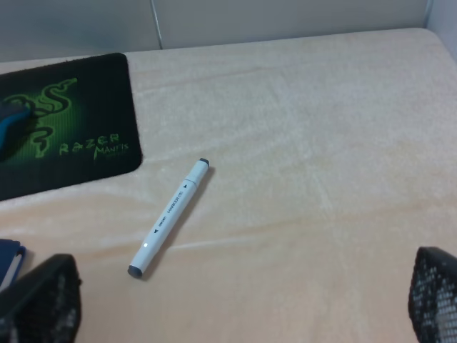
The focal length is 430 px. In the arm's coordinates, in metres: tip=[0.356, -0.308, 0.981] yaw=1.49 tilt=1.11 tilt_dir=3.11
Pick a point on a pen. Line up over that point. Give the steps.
Pen: at (170, 218)
Where the gripper would land: below the image
Error right in the image: about -0.082 m
Error up in the image: about 0.191 m
Image right, in the arm's axes = (cos(yaw), sin(yaw)) = (cos(1.49), sin(1.49)) = (0.081, 0.997)
Image up, in the arm's axes = (-sin(yaw), cos(yaw)) = (-0.997, 0.081)
Move = error right * image right + error up * image up = -0.082 * (0.081, 0.997) + 0.191 * (-0.997, 0.081) = (-0.197, -0.066) m
New position = tip + move = (0.356, -0.308) + (-0.197, -0.066) = (0.159, -0.374) m
Length of the move = sqrt((-0.197)^2 + (-0.066)^2) = 0.208 m
Already lined up (within 0.02 m)? 0.208 >= 0.02, so no
